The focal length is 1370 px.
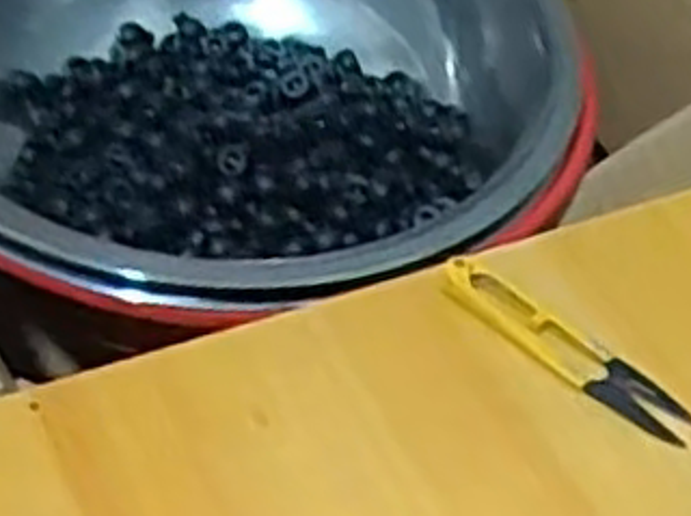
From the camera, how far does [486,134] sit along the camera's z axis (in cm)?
74.2

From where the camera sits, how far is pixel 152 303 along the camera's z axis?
21.52 inches

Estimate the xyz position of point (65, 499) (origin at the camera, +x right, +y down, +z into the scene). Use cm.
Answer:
(-8.9, 7.7, 43.8)

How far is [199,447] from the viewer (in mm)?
458

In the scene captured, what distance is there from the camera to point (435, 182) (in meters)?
0.689

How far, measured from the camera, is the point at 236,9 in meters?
0.755

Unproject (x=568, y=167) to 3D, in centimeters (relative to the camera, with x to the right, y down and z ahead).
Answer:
(9.8, -4.0, 60.6)

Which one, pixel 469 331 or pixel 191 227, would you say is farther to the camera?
pixel 191 227

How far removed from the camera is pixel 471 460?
0.454 metres

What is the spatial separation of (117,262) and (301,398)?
108mm

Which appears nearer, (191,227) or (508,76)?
(191,227)

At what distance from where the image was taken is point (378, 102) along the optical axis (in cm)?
73.5

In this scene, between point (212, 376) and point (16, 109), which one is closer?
point (212, 376)

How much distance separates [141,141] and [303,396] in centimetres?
26.4

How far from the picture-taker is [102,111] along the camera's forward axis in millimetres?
703

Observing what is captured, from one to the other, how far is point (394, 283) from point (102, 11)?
297mm

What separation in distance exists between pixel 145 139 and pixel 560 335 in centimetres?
27.8

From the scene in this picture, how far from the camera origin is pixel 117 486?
44.4 centimetres

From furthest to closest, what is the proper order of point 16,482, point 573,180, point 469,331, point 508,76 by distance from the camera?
point 508,76 → point 573,180 → point 469,331 → point 16,482

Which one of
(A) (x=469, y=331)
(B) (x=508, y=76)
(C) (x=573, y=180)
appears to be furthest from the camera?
(B) (x=508, y=76)

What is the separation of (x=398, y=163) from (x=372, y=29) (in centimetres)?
8.7

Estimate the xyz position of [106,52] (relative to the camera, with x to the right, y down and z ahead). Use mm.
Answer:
(-132, -114, 758)

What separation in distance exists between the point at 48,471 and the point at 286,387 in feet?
0.279
